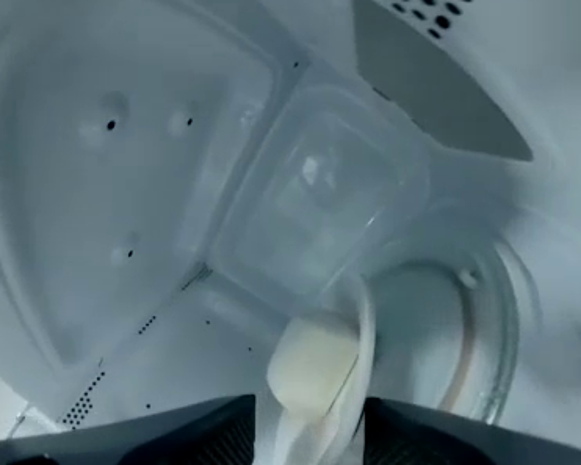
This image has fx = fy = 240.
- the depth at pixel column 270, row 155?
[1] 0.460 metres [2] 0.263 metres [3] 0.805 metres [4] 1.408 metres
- 2
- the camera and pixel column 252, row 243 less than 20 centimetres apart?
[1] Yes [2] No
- 2
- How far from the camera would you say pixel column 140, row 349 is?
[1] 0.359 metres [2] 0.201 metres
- 2
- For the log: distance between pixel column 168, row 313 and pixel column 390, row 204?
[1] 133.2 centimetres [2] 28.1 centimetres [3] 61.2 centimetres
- 2
